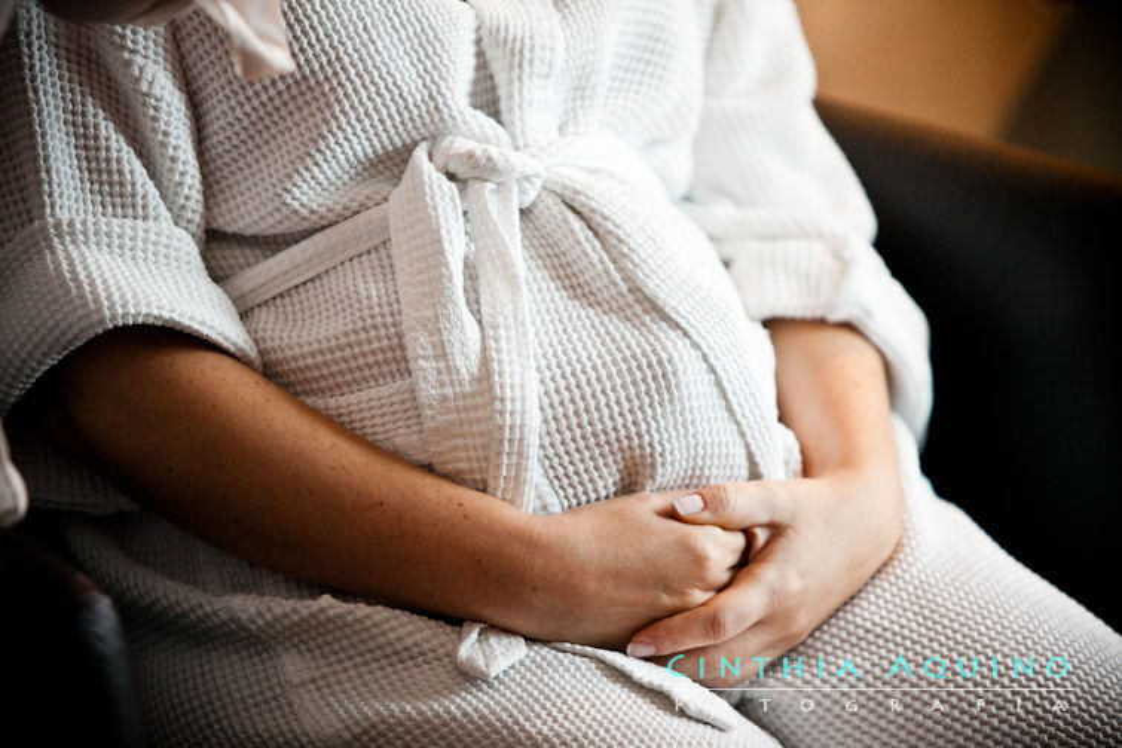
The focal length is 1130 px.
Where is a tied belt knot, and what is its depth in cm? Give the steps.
Position in the image: (489, 165)
Opposite edges: (431, 147), (543, 182)
Apparent size = sqrt((543 - 431)^2 + (182 - 147)^2) = 117 px
Actual size ≈ 6.0 cm
Distance = focal length * actual size / apparent size = 1130 * 6.0 / 117 = 57.9 cm
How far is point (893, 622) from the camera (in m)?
0.614
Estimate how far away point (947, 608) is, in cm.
61.2
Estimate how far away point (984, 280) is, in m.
0.733
